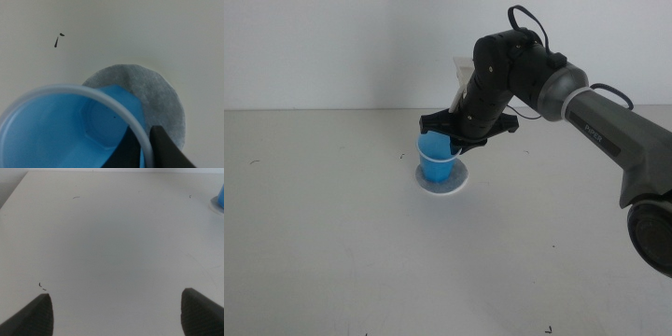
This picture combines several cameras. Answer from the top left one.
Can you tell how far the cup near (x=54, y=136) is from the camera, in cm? The cup near (x=54, y=136) is at a depth of 14.6 centimeters.
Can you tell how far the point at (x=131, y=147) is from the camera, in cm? The point at (x=131, y=147) is at a depth of 9.4 centimeters.
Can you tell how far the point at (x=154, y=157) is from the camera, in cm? The point at (x=154, y=157) is at a depth of 9.9 centimeters.
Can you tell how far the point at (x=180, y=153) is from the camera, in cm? The point at (x=180, y=153) is at a depth of 8.7 centimeters.
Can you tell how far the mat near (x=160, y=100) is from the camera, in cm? The mat near (x=160, y=100) is at a depth of 14.8 centimeters.
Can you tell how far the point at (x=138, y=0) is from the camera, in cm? The point at (x=138, y=0) is at a depth of 15.9 centimeters.
